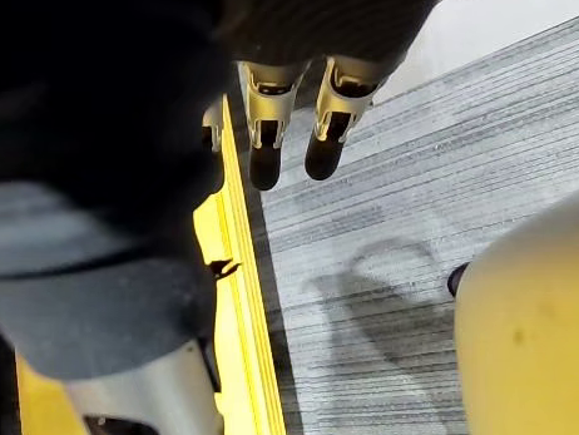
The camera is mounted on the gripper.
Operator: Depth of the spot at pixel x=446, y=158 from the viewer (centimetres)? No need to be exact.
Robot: 60
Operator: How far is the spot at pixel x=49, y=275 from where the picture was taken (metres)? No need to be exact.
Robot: 0.05
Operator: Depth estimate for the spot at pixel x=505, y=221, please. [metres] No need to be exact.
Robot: 0.56
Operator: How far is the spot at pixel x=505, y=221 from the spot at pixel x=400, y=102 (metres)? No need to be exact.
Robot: 0.23
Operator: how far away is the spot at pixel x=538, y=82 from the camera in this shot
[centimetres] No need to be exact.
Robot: 57
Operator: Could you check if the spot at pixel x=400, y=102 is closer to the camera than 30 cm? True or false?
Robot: False
